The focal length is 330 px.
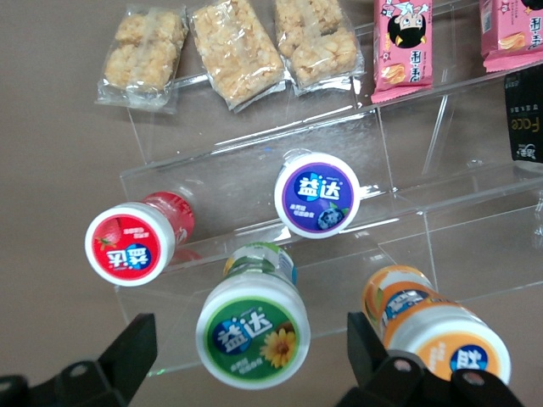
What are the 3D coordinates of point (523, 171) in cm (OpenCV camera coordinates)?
(20.5, -2.7, 26.8)

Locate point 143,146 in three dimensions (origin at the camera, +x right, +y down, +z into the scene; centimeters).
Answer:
(-15.0, -6.6, 37.1)

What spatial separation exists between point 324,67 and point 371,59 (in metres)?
0.083

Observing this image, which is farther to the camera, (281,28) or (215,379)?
(215,379)

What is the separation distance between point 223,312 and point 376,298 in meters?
0.110

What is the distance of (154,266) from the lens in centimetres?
21.6

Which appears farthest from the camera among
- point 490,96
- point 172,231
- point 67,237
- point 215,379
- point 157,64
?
point 215,379

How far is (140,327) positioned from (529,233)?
15.60 inches

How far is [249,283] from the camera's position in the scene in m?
0.159

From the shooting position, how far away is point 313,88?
32.5 cm

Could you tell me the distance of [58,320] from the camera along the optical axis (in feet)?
1.329

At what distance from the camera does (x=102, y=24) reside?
1.151 feet

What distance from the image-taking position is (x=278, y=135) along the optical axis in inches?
14.42

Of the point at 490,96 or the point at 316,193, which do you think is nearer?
the point at 316,193

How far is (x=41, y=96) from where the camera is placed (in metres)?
0.363

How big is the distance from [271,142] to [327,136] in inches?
2.47

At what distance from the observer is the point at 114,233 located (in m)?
0.211
